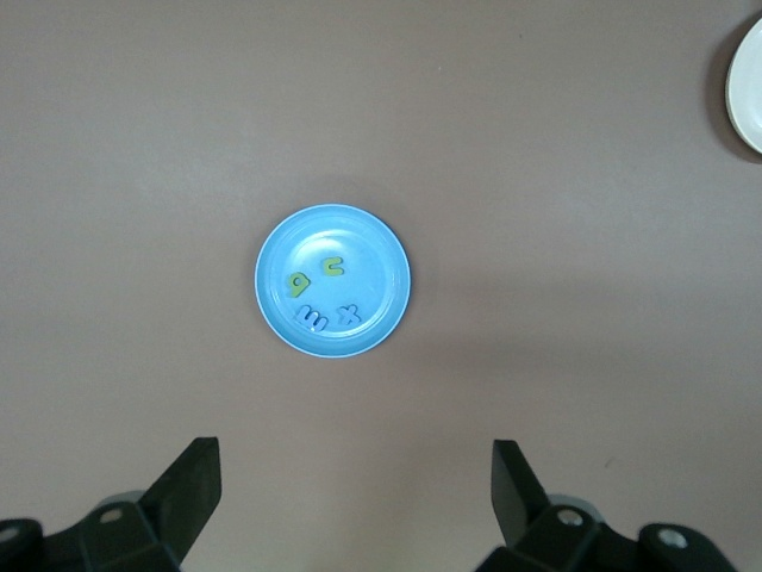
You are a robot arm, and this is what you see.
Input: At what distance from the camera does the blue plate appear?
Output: Around 611mm
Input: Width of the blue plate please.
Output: Around 199mm
